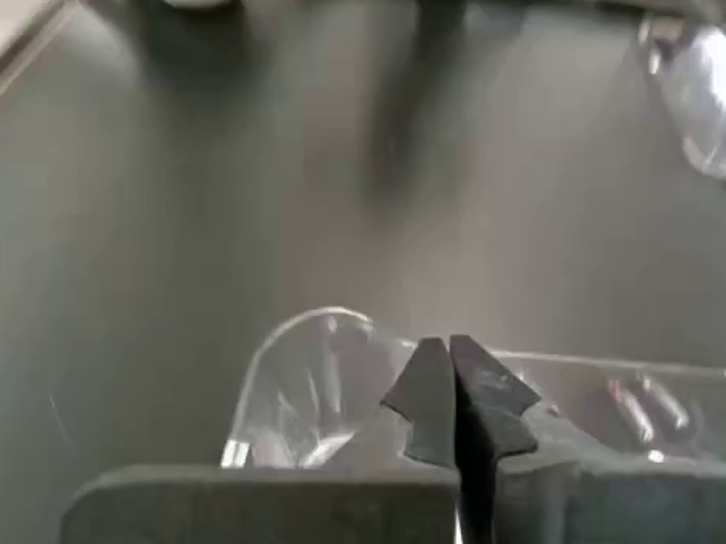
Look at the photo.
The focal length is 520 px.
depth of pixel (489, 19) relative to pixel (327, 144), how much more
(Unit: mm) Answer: Around 137 mm.
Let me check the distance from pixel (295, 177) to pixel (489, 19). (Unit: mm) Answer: Around 313 mm.
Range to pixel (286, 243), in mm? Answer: Around 347 mm.
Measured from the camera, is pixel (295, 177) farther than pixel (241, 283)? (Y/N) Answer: Y.
